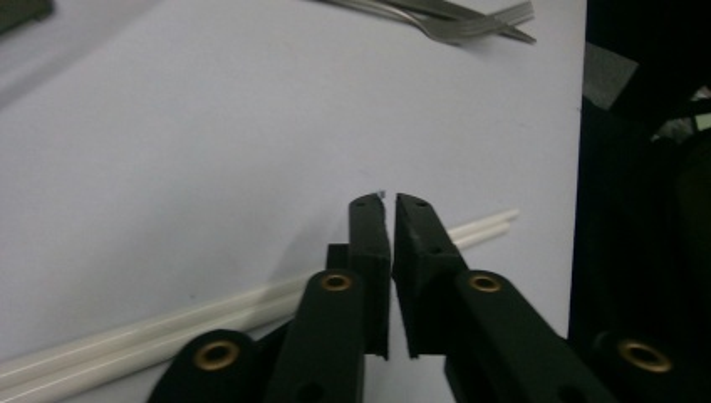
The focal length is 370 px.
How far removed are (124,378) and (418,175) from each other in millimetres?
129

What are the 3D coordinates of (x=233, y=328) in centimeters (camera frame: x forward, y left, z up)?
(11.7, 3.9, -4.1)

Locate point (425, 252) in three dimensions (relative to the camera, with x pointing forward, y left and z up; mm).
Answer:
(77, -15, -11)

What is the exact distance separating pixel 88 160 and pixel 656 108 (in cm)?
53.0

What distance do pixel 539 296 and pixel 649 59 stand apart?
1.353 ft

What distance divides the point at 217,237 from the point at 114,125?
68 mm

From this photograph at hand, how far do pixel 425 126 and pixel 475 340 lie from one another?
135 mm

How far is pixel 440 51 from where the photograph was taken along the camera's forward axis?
0.711 feet

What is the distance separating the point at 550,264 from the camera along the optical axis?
15.2cm

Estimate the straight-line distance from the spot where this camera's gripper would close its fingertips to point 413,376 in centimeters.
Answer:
5.1

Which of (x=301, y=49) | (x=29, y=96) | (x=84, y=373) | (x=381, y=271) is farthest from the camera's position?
(x=301, y=49)

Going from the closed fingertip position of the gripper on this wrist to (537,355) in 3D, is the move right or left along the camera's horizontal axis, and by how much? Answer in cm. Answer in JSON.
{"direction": "right", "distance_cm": 1.7}

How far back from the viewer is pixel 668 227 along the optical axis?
0.213m

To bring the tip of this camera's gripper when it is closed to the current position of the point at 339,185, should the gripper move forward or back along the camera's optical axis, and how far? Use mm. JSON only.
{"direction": "forward", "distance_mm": 40}

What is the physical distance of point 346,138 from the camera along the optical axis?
0.168 m

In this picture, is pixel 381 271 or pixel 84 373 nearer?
pixel 381 271

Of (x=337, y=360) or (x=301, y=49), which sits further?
(x=301, y=49)

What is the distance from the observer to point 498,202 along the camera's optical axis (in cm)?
16.5

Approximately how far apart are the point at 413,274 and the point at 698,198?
8.65 inches

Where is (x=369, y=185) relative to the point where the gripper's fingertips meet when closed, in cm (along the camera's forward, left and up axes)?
(4.3, 0.4, 1.4)

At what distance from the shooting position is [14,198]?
12.6cm

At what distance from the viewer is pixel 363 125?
17.4 centimetres

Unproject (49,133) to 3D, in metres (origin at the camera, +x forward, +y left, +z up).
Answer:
(0.142, 0.120, 0.027)

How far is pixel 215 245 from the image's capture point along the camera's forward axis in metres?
0.130

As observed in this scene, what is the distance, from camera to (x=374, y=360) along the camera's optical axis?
119 millimetres

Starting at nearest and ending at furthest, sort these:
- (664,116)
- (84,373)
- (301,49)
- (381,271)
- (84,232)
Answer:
(381,271) < (84,373) < (84,232) < (301,49) < (664,116)

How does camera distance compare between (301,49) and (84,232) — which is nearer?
(84,232)
